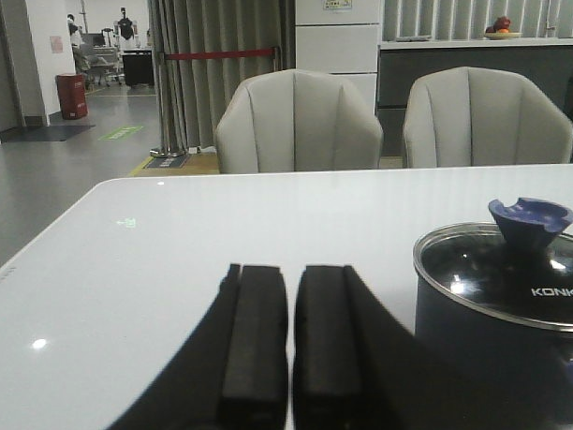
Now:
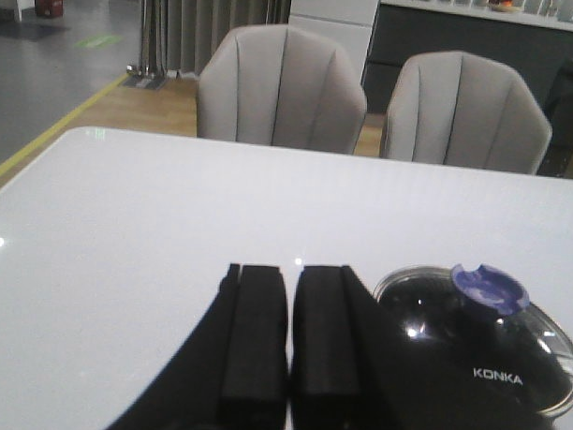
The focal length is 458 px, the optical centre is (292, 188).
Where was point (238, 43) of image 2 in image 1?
[249, 91]
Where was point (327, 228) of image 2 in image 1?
[359, 227]
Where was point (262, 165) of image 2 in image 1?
[286, 186]
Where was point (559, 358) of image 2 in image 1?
out of view
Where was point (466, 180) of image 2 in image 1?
[495, 173]
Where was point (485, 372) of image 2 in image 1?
[544, 290]
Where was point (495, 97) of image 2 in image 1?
[509, 103]
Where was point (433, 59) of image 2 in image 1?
[439, 77]
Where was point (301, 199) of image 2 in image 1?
[329, 207]
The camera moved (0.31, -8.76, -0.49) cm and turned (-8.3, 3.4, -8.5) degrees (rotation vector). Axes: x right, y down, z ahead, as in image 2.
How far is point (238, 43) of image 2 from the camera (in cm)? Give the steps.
Same point in image 1: (249, 91)
Lens distortion: small
With the camera's turn undone = (249, 91) rotated by (8.3, -3.4, 8.5) degrees = (240, 11)
Disparity in y = 11 − 43 = -32 px
Pixels from centre = 11 − 188 = -177 px
Depth = (focal length × move down − pixels from centre × move ahead) ÷ disparity = (458 × (-8.76) − (-177) × (-0.49)) ÷ (-32) = (-4012.08 − 86.73) ÷ (-32) = -4098.81 ÷ (-32) = 128.1 cm
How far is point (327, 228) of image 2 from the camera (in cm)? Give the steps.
Same point in image 1: (359, 227)
Lens distortion: small
With the camera's turn undone = (359, 227) rotated by (8.3, -3.4, 8.5) degrees = (330, 168)
Disparity in y = 168 − 228 = -60 px
Pixels from centre = 168 − 188 = -20 px
Depth = (focal length × move down − pixels from centre × move ahead) ÷ disparity = (458 × (-8.76) − (-20) × (-0.49)) ÷ (-60) = (-4012.08 − 9.8) ÷ (-60) = -4021.88 ÷ (-60) = 67.0 cm
